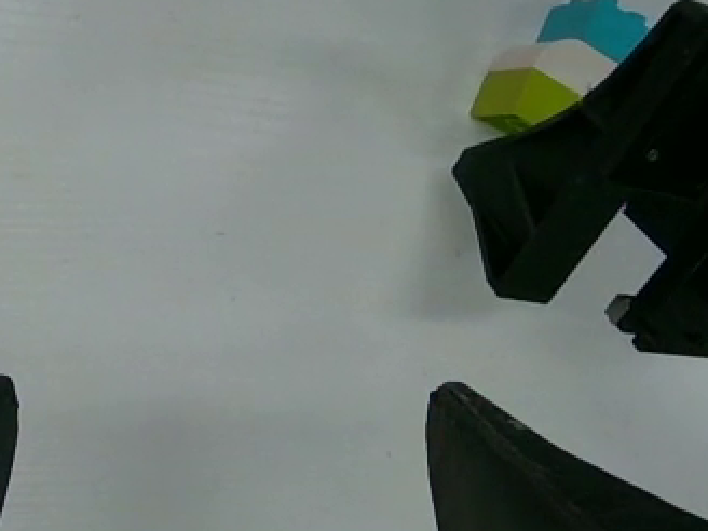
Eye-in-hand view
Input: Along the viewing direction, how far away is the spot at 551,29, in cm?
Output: Looks like 36.7 centimetres.
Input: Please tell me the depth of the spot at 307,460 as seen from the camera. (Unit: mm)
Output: About 356 millimetres from the camera.
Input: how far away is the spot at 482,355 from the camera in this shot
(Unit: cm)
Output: Approximately 38.5 centimetres.
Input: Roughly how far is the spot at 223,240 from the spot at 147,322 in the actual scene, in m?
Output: They're about 0.043 metres apart.
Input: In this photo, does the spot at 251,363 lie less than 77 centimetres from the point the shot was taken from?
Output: Yes.
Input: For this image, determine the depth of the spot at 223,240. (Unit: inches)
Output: It's about 12.9 inches away.
